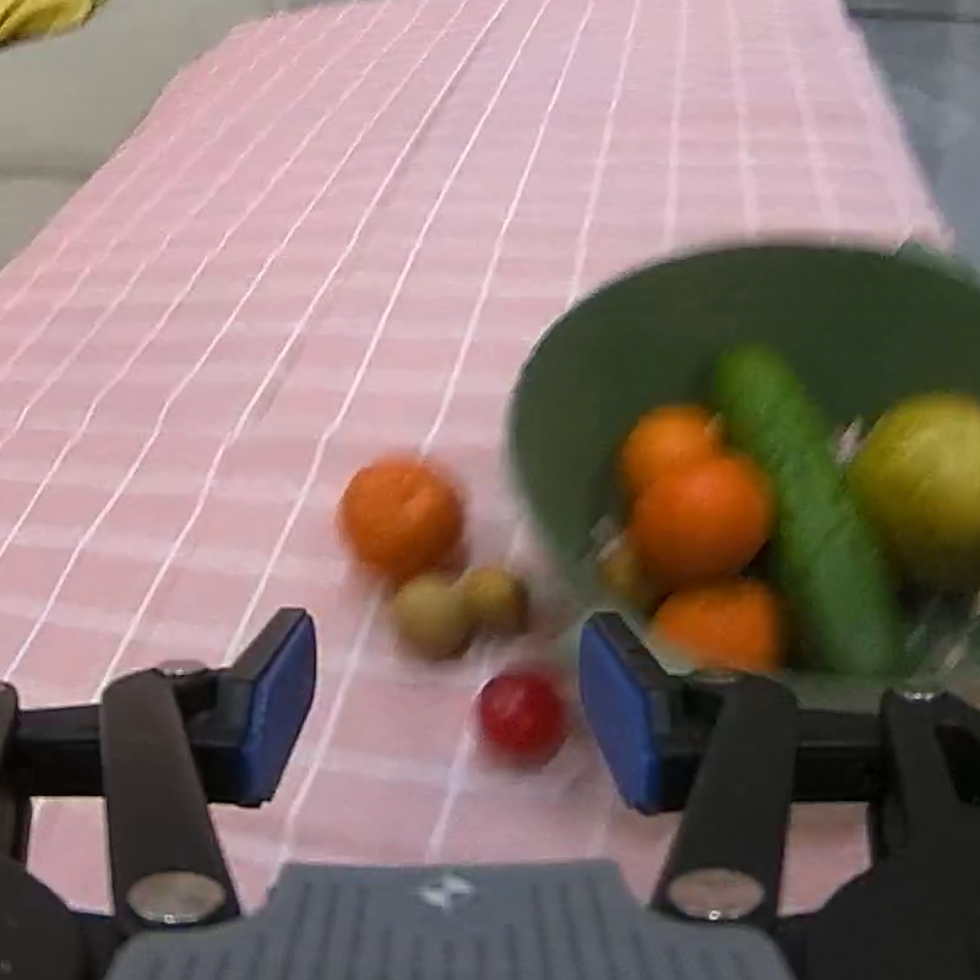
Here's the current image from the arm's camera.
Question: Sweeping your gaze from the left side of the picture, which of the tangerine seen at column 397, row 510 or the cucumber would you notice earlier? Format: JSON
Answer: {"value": "the tangerine"}

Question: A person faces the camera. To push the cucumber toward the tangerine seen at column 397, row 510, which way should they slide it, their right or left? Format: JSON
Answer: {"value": "right"}

